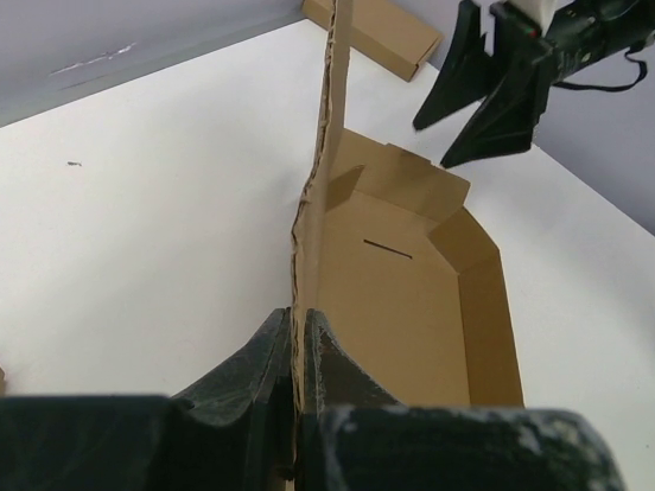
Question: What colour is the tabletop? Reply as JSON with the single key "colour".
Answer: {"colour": "white"}

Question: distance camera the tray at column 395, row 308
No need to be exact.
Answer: Looks like 462 mm.

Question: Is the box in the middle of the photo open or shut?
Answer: open

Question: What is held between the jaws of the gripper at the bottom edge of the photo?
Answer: a cardboard flap

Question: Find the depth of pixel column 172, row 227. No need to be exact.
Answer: Close to 431 mm.

